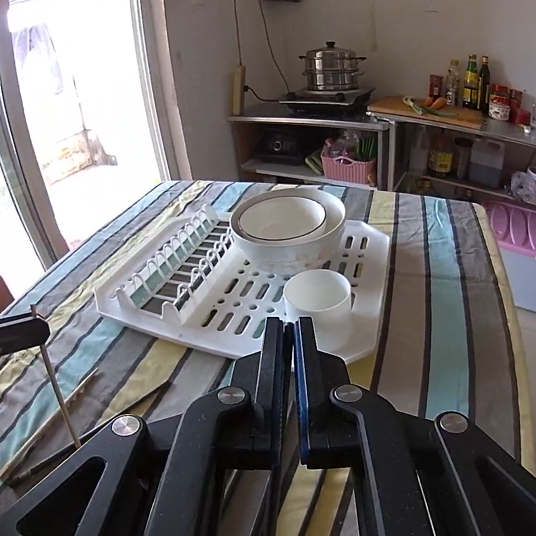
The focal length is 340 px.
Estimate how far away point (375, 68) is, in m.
1.473
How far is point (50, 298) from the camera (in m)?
0.456
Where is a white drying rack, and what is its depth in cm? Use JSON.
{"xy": [190, 289], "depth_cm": 44.9}
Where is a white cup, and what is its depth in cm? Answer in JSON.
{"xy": [318, 294], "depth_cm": 34.6}
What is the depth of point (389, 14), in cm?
129.4
